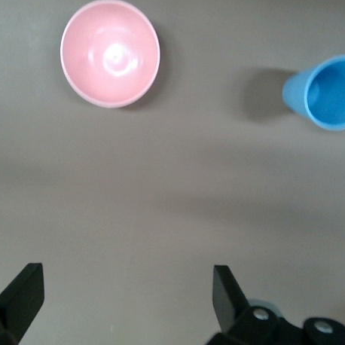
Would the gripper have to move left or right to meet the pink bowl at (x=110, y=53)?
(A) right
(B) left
(B) left
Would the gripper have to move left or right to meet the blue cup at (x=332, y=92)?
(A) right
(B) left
(A) right
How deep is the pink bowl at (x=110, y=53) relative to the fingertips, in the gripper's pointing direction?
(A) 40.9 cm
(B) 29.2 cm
(B) 29.2 cm
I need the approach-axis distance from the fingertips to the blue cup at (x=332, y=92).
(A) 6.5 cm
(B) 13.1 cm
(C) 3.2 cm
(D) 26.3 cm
(D) 26.3 cm
